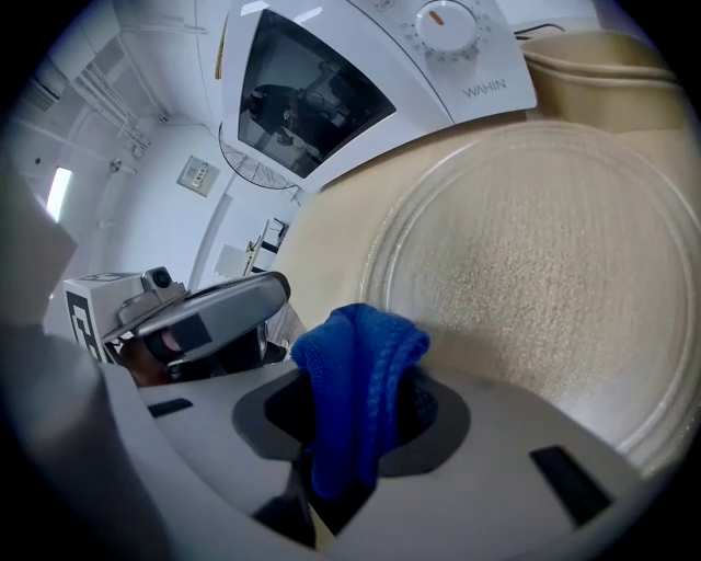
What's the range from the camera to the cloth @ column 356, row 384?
7.8 centimeters
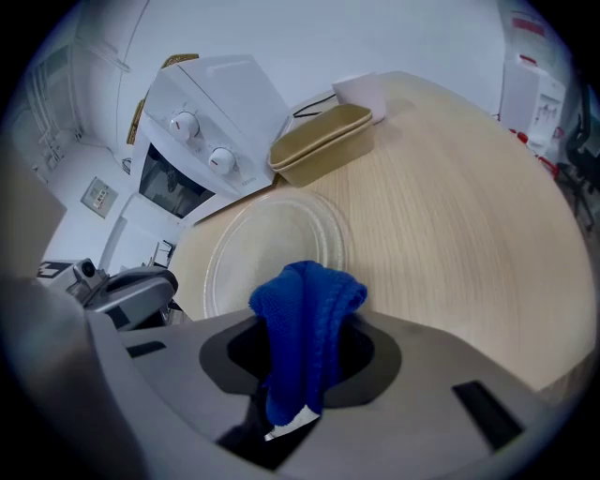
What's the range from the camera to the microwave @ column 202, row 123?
13.5 centimeters
